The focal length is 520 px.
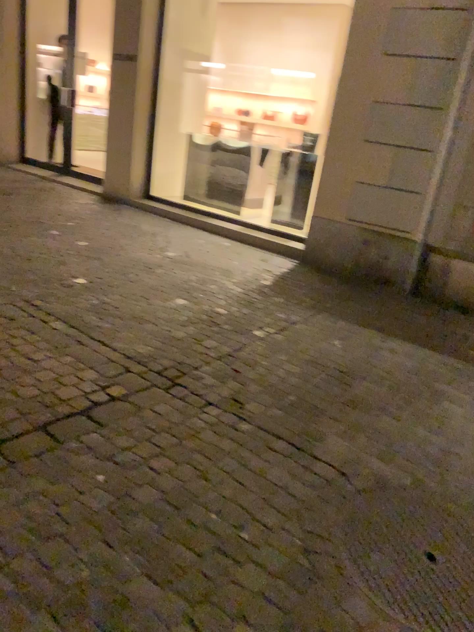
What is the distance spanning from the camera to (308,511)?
6.47 ft

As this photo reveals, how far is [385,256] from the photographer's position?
489 cm

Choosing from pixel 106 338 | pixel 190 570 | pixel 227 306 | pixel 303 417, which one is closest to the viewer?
pixel 190 570

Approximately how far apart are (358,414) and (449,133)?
2.86 m

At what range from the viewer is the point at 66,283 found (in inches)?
151

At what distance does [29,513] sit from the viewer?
171 centimetres

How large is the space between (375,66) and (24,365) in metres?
3.91

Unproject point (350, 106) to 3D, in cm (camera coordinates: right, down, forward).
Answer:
(109, -193, 497)

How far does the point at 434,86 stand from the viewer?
435 centimetres

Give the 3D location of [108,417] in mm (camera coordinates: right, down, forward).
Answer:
(-569, 482, 2332)

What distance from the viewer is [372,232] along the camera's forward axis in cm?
492

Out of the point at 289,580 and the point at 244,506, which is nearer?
the point at 289,580

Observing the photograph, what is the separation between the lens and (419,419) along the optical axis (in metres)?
2.74

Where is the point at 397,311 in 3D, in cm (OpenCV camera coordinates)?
(133, 2, 432)

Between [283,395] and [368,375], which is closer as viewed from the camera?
[283,395]

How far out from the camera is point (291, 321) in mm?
3793

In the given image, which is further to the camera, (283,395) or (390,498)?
(283,395)

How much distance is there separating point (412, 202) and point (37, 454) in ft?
12.6

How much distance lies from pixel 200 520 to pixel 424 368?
2068 mm

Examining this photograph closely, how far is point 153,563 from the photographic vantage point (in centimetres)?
161

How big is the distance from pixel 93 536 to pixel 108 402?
852 millimetres

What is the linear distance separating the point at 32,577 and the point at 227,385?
1465 mm

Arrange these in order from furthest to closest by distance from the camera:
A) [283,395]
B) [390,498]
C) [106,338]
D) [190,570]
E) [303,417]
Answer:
[106,338] → [283,395] → [303,417] → [390,498] → [190,570]
